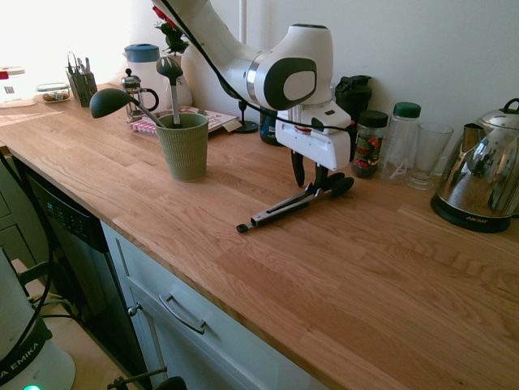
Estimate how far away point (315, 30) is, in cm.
53.5
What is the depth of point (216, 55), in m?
0.56
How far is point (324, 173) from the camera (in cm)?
68.8
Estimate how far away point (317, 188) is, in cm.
70.9
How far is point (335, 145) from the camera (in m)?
0.59
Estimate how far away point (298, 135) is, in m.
0.69
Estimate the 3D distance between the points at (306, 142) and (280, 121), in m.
0.09
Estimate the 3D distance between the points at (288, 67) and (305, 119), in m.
0.12
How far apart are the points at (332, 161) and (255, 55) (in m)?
0.24
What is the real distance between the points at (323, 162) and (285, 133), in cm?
12.2
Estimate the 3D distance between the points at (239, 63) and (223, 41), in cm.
4.5
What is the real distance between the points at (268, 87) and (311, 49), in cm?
10.7
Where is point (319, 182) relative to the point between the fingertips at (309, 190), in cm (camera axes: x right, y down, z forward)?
1.4, -1.7, -5.8
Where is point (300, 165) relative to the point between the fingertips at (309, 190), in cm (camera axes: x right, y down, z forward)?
-2.3, -5.8, -1.3
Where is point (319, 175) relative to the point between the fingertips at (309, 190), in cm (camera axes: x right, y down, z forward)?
1.0, -3.0, -6.9
